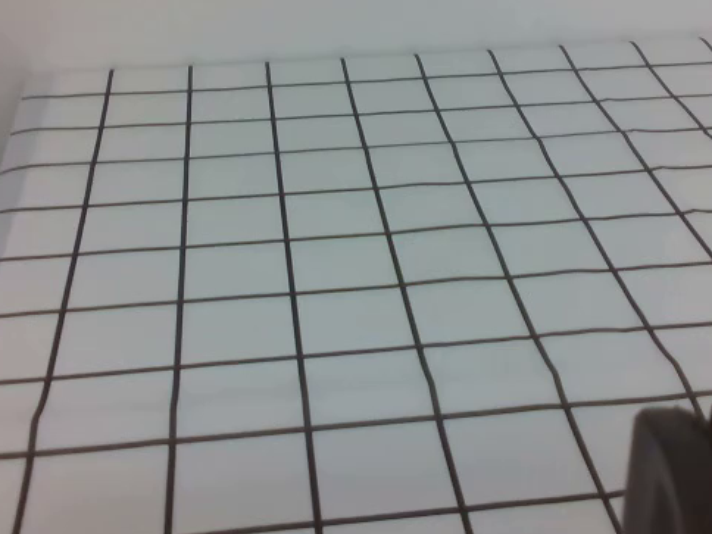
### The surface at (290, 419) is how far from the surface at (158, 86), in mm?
The distance is about 291 mm.

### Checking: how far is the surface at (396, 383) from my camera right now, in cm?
35.3 cm.

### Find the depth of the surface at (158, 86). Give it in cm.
55.2 cm or so.

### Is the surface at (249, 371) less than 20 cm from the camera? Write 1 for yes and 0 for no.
0

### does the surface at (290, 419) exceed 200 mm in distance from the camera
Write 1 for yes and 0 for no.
1

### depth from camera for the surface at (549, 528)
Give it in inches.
The surface at (549, 528) sits about 11.9 in away.

